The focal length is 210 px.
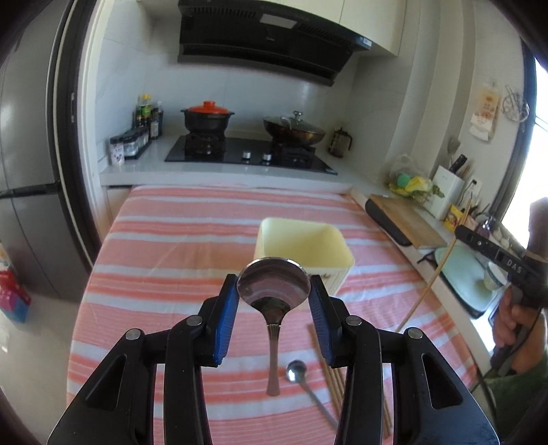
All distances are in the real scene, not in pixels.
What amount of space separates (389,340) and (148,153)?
0.961 metres

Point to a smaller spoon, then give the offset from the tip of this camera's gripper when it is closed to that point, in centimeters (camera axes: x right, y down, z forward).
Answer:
[296,371], offset (3.8, 18.9, 13.8)

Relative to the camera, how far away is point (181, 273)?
15.66 inches

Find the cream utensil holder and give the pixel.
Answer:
(301, 245)

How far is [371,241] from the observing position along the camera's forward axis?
2.091ft

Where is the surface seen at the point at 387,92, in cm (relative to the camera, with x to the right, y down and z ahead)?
(61.4, -71.3, 84.0)

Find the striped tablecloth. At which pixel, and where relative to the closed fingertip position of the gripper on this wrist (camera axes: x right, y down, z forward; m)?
(178,246), offset (-0.216, 0.012, 0.324)

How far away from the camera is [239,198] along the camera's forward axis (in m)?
0.684

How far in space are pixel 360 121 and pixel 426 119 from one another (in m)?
0.412

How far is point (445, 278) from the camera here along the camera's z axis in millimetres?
441

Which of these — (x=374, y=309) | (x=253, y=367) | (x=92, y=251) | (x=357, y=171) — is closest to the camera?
(x=253, y=367)

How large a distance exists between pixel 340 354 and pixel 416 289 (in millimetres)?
591

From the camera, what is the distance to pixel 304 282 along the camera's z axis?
119 mm

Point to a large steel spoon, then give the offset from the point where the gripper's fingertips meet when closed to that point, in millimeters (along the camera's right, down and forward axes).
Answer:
(273, 286), offset (1, -2, -18)

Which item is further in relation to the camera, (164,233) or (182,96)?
(182,96)

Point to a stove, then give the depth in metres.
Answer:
(247, 154), 0.831 metres

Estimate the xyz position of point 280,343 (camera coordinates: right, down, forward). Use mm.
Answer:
(15, 202, 325)

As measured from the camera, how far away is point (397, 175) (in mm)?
907

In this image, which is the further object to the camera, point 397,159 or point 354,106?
point 354,106

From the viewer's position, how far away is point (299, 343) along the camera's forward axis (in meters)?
0.329

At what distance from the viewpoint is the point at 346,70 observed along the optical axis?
40.56 inches

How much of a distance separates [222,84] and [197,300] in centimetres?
112.3
